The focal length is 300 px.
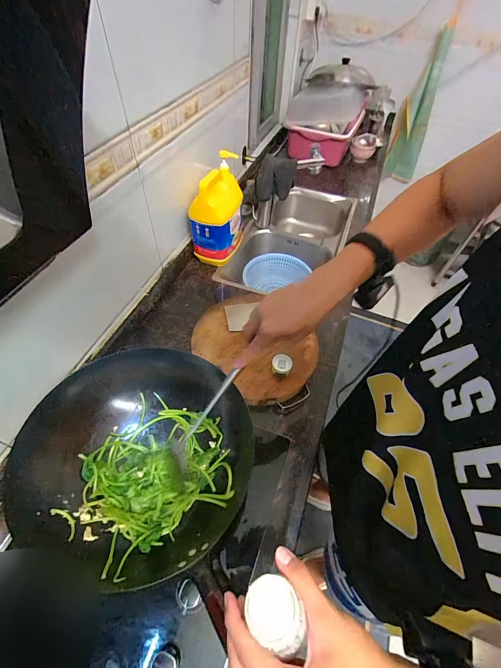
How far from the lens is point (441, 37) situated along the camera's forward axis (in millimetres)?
1701

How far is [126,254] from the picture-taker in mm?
869

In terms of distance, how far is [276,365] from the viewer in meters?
0.764

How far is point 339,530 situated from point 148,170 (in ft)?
3.351

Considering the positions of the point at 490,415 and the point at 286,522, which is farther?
the point at 286,522

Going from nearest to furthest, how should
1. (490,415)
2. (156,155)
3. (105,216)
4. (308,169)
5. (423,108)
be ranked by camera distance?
(490,415), (105,216), (156,155), (308,169), (423,108)

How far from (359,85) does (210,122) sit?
1143 mm

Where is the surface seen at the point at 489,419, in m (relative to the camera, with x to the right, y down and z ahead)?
(0.188, 0.067, 0.238)

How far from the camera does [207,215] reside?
92.2 cm

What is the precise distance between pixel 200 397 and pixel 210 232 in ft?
1.793

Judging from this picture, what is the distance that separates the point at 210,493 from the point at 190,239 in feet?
2.669

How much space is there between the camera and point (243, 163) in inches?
55.69

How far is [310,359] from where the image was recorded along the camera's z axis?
0.820 m

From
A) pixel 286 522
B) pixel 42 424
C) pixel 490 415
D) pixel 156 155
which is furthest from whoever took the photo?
pixel 156 155

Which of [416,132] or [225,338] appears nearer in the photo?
[225,338]

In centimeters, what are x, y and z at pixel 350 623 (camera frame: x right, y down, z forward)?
(9.1, 26.4, 27.7)

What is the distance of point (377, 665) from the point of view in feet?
0.852

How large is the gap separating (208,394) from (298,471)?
266mm

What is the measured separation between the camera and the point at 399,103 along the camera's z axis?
6.298 ft

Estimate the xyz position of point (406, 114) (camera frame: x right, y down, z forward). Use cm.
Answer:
(102.5, -144.8, 200.3)

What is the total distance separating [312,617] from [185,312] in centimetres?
80.3

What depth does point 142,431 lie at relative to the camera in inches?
25.01

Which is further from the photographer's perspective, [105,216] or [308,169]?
[308,169]
